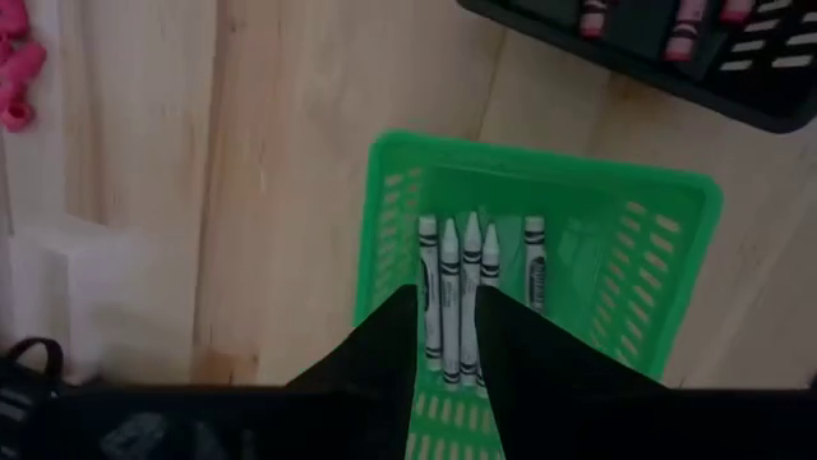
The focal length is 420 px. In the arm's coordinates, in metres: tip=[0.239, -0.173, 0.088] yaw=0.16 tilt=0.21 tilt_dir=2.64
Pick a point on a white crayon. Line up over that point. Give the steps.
White crayon: pixel (429, 249)
Where the gripper would land: (465, 232)
Error right in the picture ≈ -0.017 m
Error up in the picture ≈ -0.008 m
Picture right, in the arm's axes = (cos(yaw), sin(yaw)) = (cos(0.16), sin(0.16)) = (0.987, 0.159)
Picture up, in the arm's axes = (-sin(yaw), cos(yaw)) = (-0.159, 0.987)
Move = error right × picture right + error up × picture up = -0.017 × (0.987, 0.159) + (-0.008) × (-0.159, 0.987) = (-0.016, -0.011) m
Goal = tip + move = (0.239, -0.173) + (-0.016, -0.011) = (0.223, -0.184) m
Length of the move = √((-0.016)² + (-0.011)²) = 0.019 m
Lined up before moving (within 0.02 m)? 0.019 < 0.02, so yes
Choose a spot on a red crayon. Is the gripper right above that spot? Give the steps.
Red crayon: pixel (684, 45)
Where the gripper would land: (465, 232)
Error right in the picture ≈ 0.084 m
Error up in the picture ≈ 0.079 m
Picture right, in the arm's axes = (cos(yaw), sin(yaw)) = (cos(0.16), sin(0.16)) = (0.987, 0.159)
Picture up, in the arm's axes = (-sin(yaw), cos(yaw)) = (-0.159, 0.987)
Move = error right × picture right + error up × picture up = 0.084 × (0.987, 0.159) + 0.079 × (-0.159, 0.987) = (0.070, 0.091) m
Goal = tip + move = (0.239, -0.173) + (0.070, 0.091) = (0.309, -0.082) m
Length of the move = √(0.070² + 0.091²) = 0.115 m
Lined up (within 0.02 m)? 0.115 ≥ 0.02, so no
